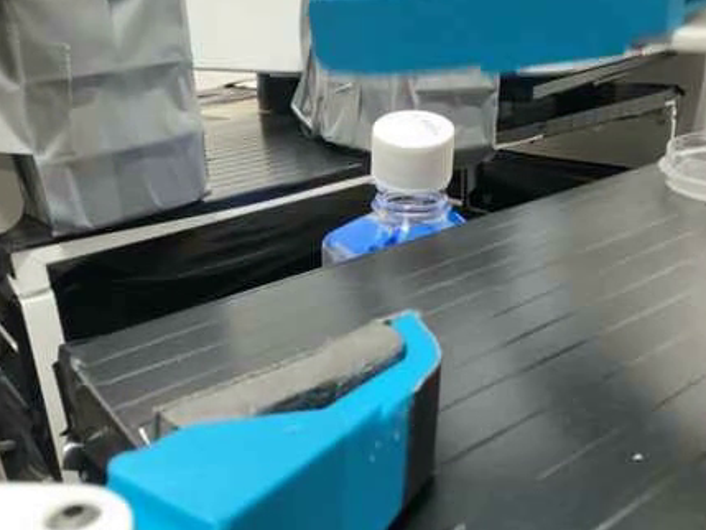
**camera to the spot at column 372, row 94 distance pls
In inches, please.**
It's roughly 17.9 in from the lens.

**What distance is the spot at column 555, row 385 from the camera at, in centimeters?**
Estimated at 19.9 cm.

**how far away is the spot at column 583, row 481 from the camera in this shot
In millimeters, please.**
161 mm from the camera.

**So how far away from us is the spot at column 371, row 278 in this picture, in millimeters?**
Approximately 276 mm.

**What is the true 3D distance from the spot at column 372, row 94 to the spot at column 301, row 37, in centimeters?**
That's roughly 13.7 cm.

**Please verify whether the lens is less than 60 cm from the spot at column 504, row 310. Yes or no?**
yes

